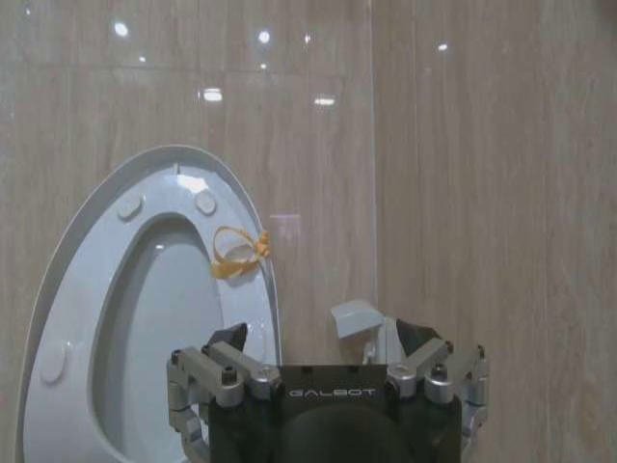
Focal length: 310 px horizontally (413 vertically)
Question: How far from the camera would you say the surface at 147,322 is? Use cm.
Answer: 54.2

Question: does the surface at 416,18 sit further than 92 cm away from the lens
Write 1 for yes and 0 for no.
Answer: 0

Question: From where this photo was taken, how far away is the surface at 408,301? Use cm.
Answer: 74.8

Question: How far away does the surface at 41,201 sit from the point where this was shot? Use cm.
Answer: 75.3

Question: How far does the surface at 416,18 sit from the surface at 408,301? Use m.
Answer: 0.483

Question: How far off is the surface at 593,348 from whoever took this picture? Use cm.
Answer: 32.5

